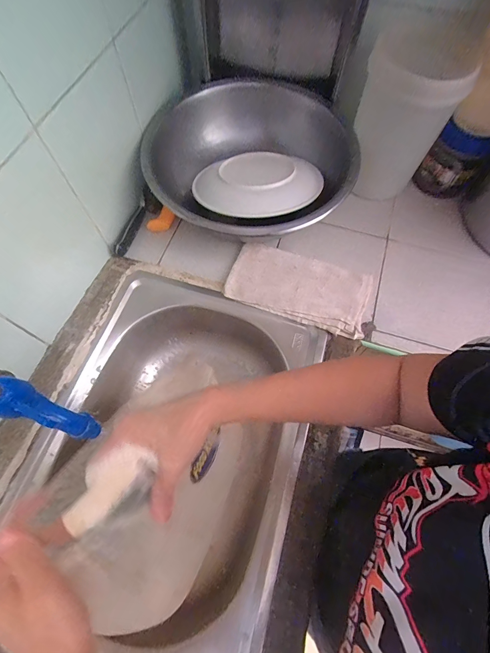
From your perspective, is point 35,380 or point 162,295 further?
point 162,295

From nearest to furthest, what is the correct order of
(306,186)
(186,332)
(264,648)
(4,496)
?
(264,648) < (4,496) < (306,186) < (186,332)

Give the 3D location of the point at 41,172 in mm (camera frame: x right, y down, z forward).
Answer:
(-336, -253, 517)

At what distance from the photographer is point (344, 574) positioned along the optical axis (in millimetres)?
388

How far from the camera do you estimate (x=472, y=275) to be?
57.8 cm

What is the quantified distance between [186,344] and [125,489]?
0.39 metres

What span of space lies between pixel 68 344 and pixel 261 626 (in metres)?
0.47

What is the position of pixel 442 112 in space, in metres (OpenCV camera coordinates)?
(0.310, -0.337, 0.496)

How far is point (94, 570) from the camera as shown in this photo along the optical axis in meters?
0.26

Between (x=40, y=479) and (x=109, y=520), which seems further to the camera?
(x=40, y=479)

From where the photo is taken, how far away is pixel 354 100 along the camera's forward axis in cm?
59.1

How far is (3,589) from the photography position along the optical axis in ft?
0.75

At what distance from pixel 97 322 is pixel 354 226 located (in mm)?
499

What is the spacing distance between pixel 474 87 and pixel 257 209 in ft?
1.12

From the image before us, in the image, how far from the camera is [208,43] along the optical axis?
0.56m

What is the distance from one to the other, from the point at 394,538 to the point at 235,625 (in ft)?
1.01

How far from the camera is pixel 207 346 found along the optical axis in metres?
0.64

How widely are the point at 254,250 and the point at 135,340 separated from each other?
0.921ft

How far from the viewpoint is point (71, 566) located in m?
0.25

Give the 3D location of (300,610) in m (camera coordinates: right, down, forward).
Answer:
(0.065, 0.338, 0.375)

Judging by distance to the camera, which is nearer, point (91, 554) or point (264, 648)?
point (91, 554)

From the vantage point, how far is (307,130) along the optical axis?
60.7cm

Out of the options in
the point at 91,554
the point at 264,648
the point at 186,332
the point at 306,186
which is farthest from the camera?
the point at 186,332
